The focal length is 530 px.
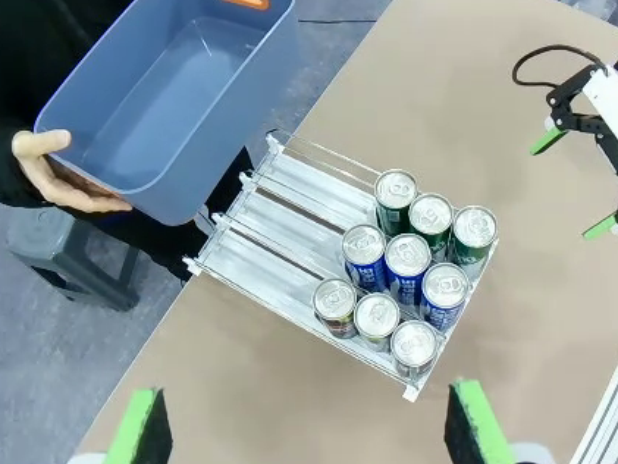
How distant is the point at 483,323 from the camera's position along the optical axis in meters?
0.677

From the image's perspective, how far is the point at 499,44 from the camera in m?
0.837

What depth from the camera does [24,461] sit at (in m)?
1.593

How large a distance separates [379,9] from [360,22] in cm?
11.0

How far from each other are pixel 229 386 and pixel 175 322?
13.0cm

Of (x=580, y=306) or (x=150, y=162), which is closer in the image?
(x=150, y=162)

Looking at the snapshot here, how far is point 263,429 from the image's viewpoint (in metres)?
0.678

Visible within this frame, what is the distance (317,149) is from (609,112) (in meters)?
0.558

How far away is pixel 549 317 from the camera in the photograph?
663 mm

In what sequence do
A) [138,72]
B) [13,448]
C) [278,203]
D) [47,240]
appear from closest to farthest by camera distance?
1. [138,72]
2. [278,203]
3. [47,240]
4. [13,448]

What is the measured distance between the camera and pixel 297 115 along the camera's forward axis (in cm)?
198.9

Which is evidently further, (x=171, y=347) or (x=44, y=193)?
(x=171, y=347)

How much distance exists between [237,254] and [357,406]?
280 mm

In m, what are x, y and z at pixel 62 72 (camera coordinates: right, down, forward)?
(-0.314, -0.202, 0.602)

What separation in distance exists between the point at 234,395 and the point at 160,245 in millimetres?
441

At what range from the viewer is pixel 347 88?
853 millimetres

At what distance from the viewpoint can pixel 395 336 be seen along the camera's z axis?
56.8cm

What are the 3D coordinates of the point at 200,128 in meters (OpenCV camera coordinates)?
(-0.098, -0.094, 0.467)

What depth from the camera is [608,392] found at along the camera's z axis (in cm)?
72.2

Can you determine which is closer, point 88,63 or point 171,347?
point 88,63

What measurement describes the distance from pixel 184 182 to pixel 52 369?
157.5 cm

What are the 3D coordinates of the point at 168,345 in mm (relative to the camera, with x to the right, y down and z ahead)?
(-207, 167, 745)

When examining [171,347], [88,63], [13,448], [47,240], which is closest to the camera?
[88,63]
